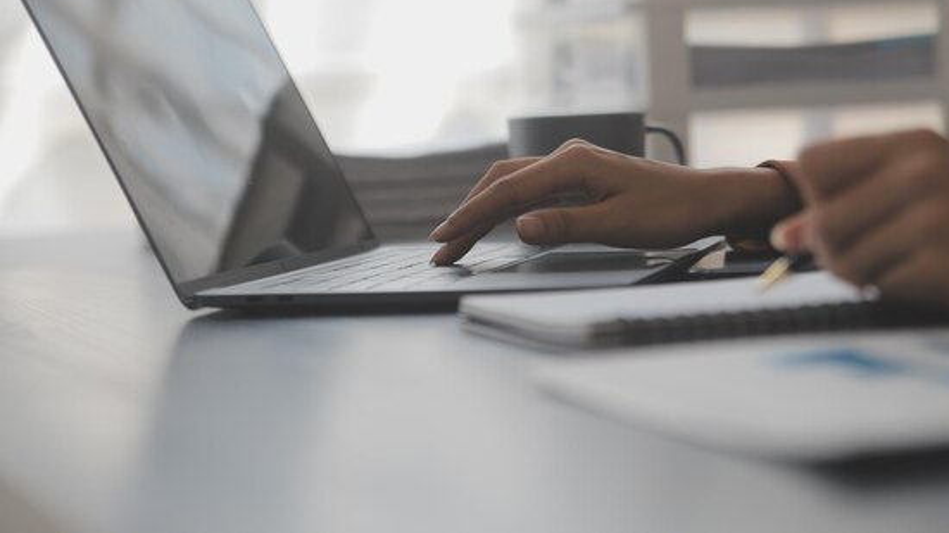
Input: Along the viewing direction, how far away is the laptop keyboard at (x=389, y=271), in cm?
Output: 122.8cm
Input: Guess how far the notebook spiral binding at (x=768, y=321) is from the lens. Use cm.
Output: 89.9cm
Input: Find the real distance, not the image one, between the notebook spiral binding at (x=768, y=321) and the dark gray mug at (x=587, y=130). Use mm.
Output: 566mm
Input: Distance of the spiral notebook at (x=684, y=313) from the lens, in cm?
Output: 91.8cm
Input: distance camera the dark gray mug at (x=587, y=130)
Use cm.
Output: 145.5cm
